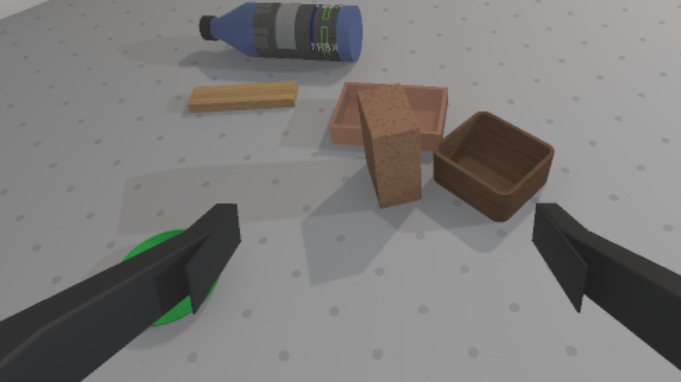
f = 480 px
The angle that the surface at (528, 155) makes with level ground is 89°.
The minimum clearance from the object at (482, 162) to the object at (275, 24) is 7.1 in.
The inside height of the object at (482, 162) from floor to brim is 1.3 in.
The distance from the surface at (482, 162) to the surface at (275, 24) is 11.4 in.
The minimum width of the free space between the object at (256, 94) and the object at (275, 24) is 1.5 in.
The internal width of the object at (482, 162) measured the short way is 2.7 in.
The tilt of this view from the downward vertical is 41°.
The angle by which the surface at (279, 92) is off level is 2°.
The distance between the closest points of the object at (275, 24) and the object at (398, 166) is 5.9 in.
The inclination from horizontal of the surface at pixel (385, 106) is 0°.
